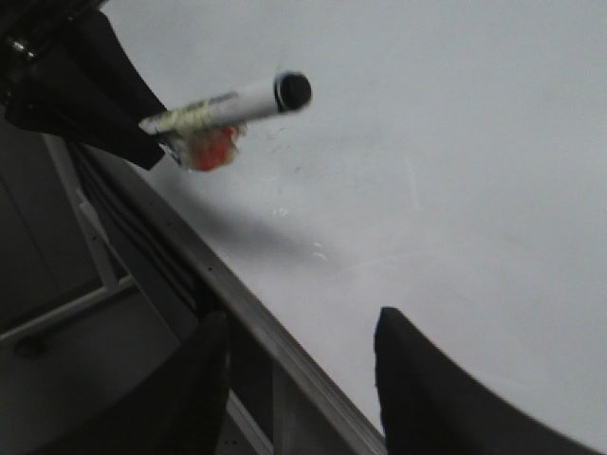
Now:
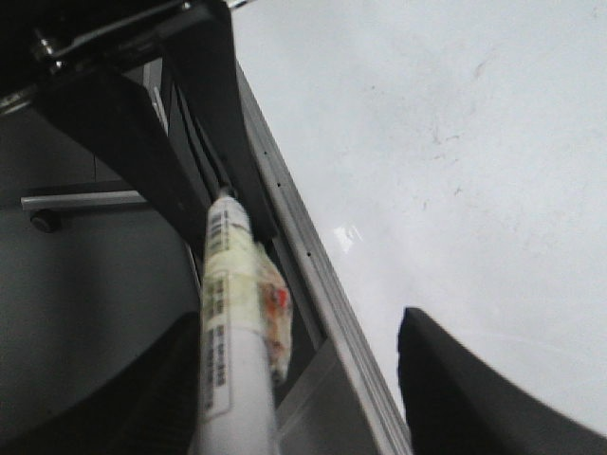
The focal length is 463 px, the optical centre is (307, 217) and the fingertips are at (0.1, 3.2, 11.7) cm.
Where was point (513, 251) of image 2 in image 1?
[348, 197]
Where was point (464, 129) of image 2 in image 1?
[285, 122]
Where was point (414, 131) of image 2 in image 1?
[253, 137]
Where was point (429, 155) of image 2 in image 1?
[268, 152]
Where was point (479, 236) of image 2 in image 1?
[324, 197]
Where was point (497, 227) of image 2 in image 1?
[332, 185]
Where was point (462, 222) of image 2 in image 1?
[308, 191]
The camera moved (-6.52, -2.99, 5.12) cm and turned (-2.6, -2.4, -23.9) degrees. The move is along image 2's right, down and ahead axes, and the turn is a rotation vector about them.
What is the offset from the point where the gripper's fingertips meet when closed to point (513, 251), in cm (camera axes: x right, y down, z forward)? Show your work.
In image 1: (348, 197)
Lens distortion: small
Corrected for the turn = (348, 197) rotated by (2.6, 2.4, 23.9) degrees = (376, 199)
Disparity in x = 376 - 513 = -137 px
Pixels from centre = 376 - 307 = 69 px
Depth = (focal length × move right - pixels from centre × move ahead) / disparity = (463 × (-6.52) - 69 × 5.12) / (-137) = (-3018.76 - 353.28) / (-137) = -3372.04 / (-137) = 24.6 cm
Right of the camera = (x - centre x) × depth / focal length = (513 - 307) × 24.6 / 463 = 10.9 cm
Down from the camera = (y - centre y) × depth / focal length = (251 - 217) × 24.6 / 463 = 1.8 cm
From the fingertips = (right, down, depth) - fingertips = (10.9, 1.8, 24.6) - (0.1, 3.2, 11.7) = (10.8, -1.4, 12.9) cm
Between the fingers? no
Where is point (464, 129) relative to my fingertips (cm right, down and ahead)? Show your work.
In image 1: (285, 122)
Lens distortion: small
Corrected for the turn = (285, 122) rotated by (2.6, 2.4, 23.9) degrees = (349, 104)
Disparity in x = 349 - 464 = -115 px
Pixels from centre = 349 - 307 = 42 px
Depth = (focal length × move right - pixels from centre × move ahead) / disparity = (463 × (-6.52) - 42 × 5.12) / (-115) = (-3018.76 - 215.04) / (-115) = -3233.8 / (-115) = 28.1 cm
Right of the camera = (x - centre x) × depth / focal length = (464 - 307) × 28.1 / 463 = 9.5 cm
Down from the camera = (y - centre y) × depth / focal length = (129 - 217) × 28.1 / 463 = -5.3 cm
From the fingertips = (right, down, depth) - fingertips = (9.5, -5.3, 28.1) - (0.1, 3.2, 11.7) = (9.4, -8.5, 16.4) cm
Between the fingers? no
